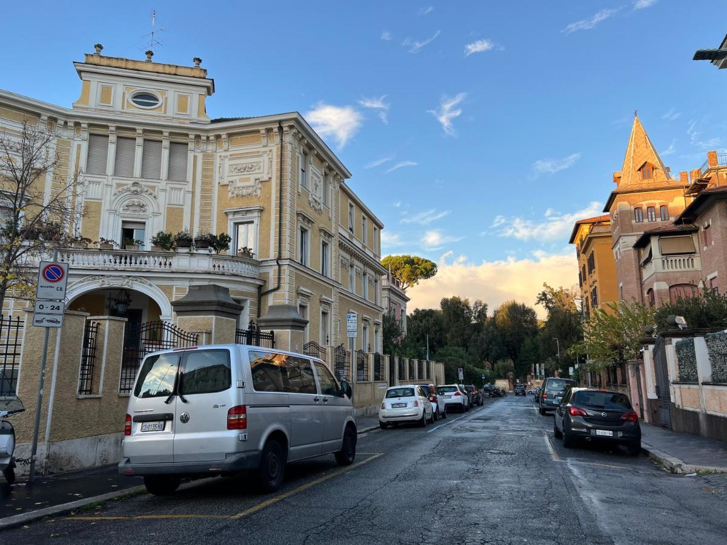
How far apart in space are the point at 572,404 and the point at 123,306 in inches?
709

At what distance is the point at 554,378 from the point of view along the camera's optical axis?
30266mm

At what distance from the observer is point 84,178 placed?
25422mm

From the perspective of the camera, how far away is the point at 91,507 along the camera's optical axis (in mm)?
7031

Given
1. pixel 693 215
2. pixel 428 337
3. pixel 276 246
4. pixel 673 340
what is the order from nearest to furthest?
pixel 673 340, pixel 276 246, pixel 693 215, pixel 428 337

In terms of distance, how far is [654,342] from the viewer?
66.6ft

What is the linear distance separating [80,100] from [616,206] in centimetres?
3754

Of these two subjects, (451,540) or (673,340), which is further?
(673,340)

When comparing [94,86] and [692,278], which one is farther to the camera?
[692,278]

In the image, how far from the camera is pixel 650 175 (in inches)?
1738

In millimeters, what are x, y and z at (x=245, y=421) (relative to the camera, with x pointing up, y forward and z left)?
(-1913, 7145, 1517)

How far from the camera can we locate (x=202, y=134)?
2736 centimetres

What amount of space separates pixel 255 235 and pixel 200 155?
5.30m

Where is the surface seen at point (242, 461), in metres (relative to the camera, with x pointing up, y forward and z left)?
(-2.38, 7.03, 1.53)

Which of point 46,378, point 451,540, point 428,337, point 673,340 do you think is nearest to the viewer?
point 451,540

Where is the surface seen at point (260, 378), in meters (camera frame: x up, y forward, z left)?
(-1.48, 7.75, 1.44)

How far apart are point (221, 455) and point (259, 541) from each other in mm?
1944

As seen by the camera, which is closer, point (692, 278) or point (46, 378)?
point (46, 378)

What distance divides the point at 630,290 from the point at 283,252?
2825cm

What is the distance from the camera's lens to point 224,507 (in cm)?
674

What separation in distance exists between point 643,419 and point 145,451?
21.2m

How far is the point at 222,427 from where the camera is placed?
709 cm

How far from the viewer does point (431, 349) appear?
233ft
